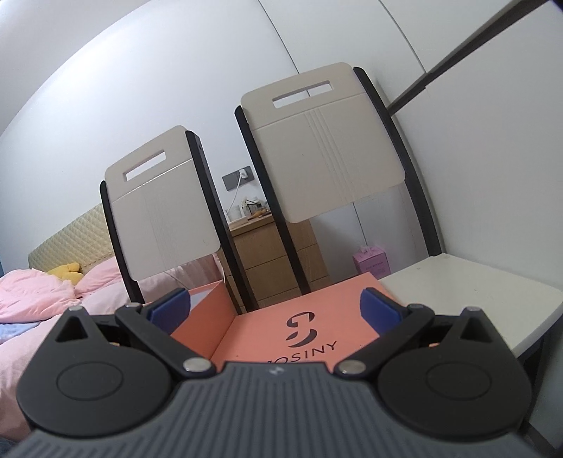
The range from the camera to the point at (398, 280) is 0.491 m.
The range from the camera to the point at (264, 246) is 1.064 m.
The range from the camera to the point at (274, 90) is 0.575 m.
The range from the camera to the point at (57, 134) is 1.570 m.
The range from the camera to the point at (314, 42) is 0.862 m.
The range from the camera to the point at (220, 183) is 1.492 m.
